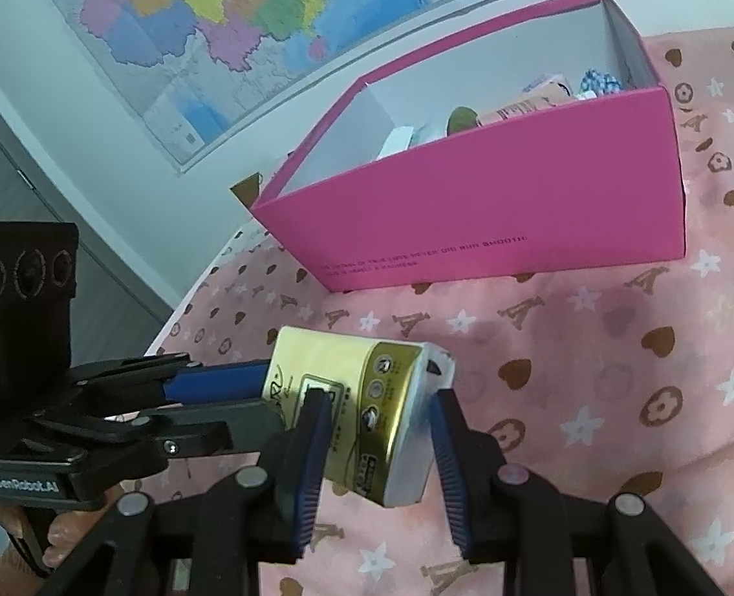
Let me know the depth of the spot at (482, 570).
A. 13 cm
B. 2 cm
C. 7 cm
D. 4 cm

A.

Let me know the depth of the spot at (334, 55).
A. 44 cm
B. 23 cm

A.

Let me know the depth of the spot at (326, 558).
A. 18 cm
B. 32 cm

A.

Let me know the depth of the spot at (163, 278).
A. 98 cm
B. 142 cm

B.

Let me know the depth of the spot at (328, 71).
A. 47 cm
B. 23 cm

A.

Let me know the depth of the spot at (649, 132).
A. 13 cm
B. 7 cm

A.

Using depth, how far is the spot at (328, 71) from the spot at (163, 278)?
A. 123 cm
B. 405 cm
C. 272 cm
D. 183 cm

A.

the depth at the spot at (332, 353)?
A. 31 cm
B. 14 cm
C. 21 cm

B.

